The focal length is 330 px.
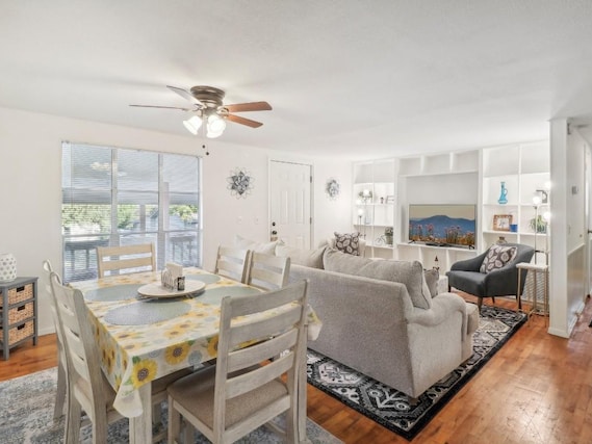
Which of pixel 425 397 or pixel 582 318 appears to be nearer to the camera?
pixel 425 397

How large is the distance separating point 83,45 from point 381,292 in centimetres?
237

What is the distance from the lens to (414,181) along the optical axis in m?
6.09

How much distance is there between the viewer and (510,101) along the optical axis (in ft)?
9.49

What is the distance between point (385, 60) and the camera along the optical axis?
2150 millimetres

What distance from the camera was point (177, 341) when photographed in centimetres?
138

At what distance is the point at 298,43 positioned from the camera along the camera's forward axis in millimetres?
1940

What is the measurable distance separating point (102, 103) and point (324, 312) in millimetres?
2751

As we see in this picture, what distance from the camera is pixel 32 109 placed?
3370mm

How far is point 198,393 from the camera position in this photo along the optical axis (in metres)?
1.55

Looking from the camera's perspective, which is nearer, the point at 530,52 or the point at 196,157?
the point at 530,52

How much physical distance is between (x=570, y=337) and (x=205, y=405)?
3688mm

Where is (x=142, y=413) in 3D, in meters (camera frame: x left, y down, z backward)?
(0.58, 0.72, -1.28)

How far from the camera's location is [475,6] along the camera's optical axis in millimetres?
1537

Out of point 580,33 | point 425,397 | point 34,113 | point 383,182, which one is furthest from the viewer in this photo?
point 383,182

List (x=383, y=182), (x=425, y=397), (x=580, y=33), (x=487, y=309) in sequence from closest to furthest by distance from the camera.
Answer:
(x=580, y=33), (x=425, y=397), (x=487, y=309), (x=383, y=182)

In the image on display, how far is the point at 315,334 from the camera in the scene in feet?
6.02

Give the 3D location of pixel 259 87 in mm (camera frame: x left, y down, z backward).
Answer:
(289, -1078, -2679)

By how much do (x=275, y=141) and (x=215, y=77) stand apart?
234 cm

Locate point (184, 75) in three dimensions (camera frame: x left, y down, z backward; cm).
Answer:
(80, -106, -243)

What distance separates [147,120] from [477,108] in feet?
11.2

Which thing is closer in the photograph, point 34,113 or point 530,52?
point 530,52

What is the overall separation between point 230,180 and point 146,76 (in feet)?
8.32
